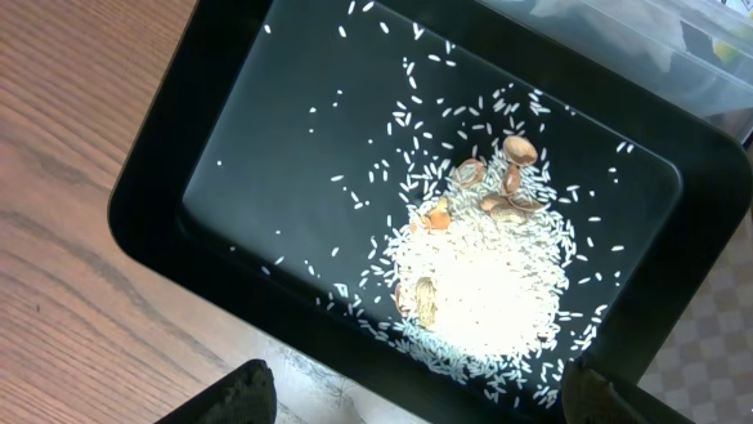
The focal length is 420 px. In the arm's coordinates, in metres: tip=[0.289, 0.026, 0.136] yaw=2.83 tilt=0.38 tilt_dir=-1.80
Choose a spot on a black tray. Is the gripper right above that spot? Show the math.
Black tray: pixel (227, 200)
Where the gripper would land: (422, 273)
Offset right in the image ~ -0.114 m
Offset up in the image ~ 0.040 m
Image right, in the arm's axes = (cos(yaw), sin(yaw)) = (cos(2.83), sin(2.83)) = (-0.952, 0.307)
Image up, in the arm's axes = (-sin(yaw), cos(yaw)) = (-0.307, -0.952)
Move = offset right * image right + offset up * image up = -0.114 * (-0.952, 0.307) + 0.040 * (-0.307, -0.952) = (0.096, -0.073) m
New position = tip + move = (0.289, 0.026) + (0.096, -0.073) = (0.385, -0.047) m
Distance to move = sqrt(0.096**2 + (-0.073)**2) = 0.121 m
Lined up (within 0.02 m)? 0.121 >= 0.02, so no
